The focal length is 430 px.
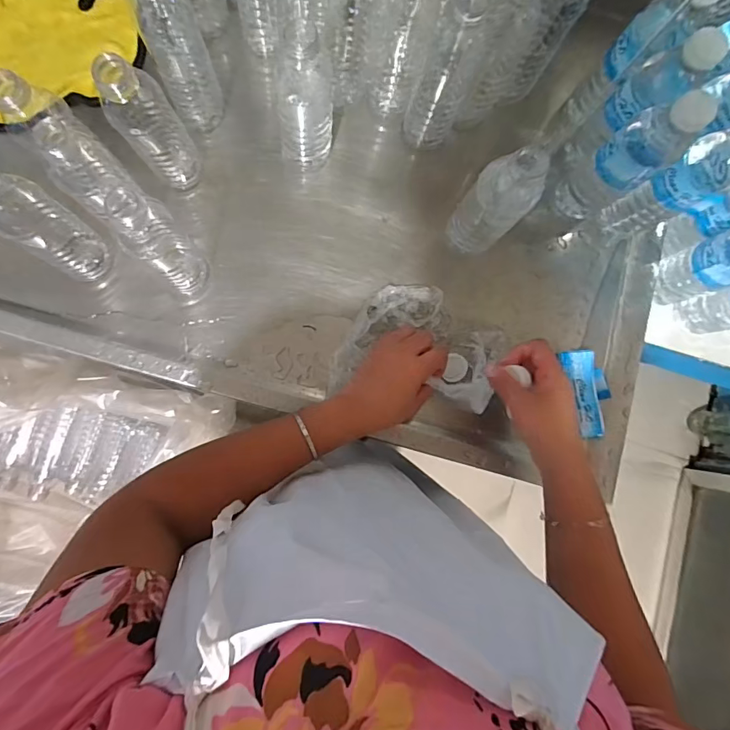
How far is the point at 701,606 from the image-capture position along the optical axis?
67.78 inches

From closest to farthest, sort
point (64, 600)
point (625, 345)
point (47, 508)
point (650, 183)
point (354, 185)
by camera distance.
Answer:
point (64, 600), point (650, 183), point (625, 345), point (354, 185), point (47, 508)

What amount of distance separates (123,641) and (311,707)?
10.3cm

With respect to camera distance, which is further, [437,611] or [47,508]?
[47,508]

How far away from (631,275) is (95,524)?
2.034 feet

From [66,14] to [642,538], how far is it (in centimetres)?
174.6

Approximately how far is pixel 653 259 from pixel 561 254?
10.7cm

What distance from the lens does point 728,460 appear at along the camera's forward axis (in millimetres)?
1353

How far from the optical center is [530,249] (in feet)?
1.752

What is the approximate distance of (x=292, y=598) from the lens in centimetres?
20.3

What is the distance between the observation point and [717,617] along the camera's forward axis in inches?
65.89

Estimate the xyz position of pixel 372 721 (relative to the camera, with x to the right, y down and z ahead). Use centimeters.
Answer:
(0.2, 14.4, 17.5)

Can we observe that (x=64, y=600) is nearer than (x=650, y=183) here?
Yes

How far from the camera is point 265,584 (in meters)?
0.211

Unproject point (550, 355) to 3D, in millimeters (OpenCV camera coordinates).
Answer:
(176, -10, 429)

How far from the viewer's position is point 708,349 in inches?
23.47

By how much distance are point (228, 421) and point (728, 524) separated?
1.932 m

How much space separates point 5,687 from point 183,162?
50.6cm

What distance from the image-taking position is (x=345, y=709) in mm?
176

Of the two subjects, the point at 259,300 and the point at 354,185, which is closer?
the point at 259,300

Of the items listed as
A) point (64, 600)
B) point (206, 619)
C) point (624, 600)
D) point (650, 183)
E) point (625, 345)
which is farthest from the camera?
point (625, 345)

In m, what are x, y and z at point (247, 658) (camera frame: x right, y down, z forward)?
(-0.053, 0.130, 0.188)

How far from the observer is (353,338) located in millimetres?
493
